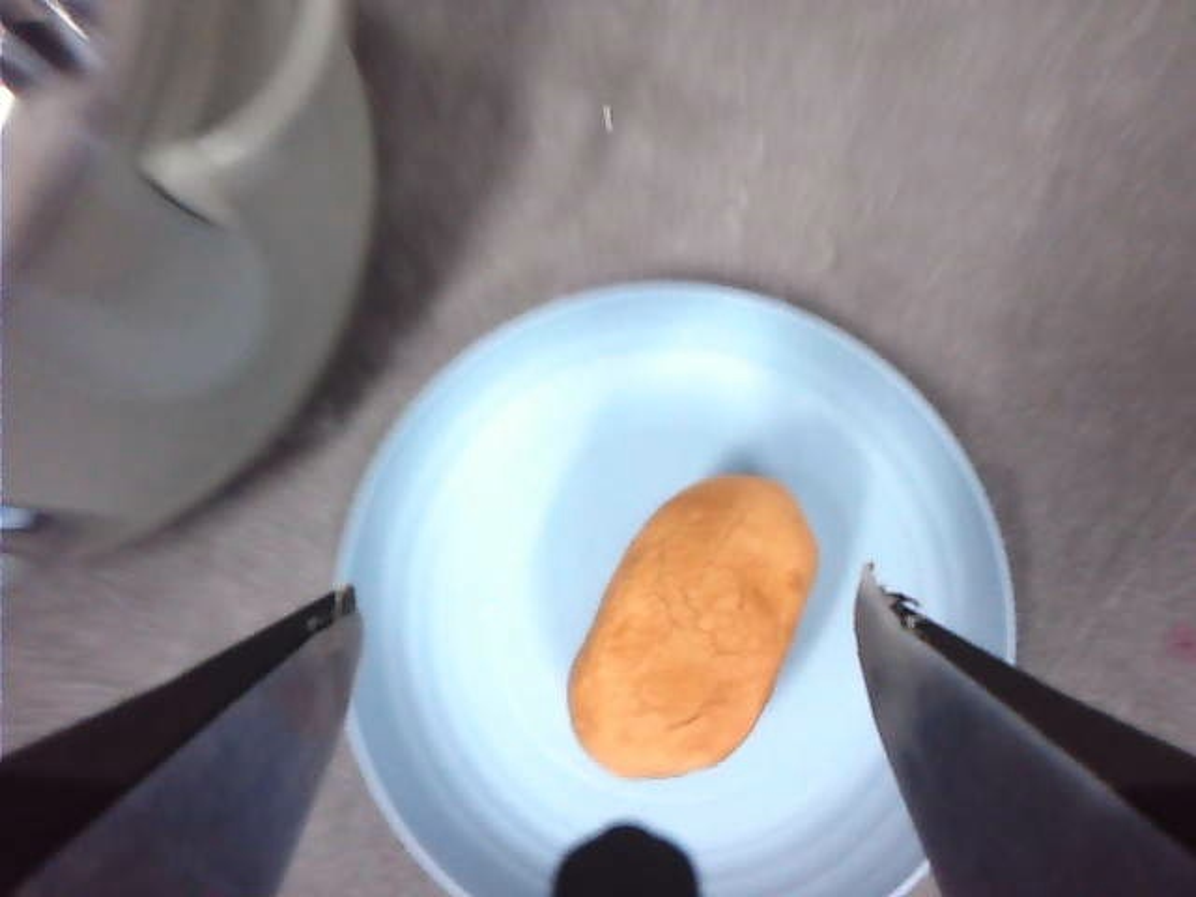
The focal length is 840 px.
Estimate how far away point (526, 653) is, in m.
0.273
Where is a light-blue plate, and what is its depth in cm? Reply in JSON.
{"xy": [505, 499], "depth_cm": 28.1}
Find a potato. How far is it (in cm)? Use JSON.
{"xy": [696, 625], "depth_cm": 21.5}
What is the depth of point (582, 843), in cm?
26.0
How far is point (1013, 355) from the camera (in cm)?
27.4
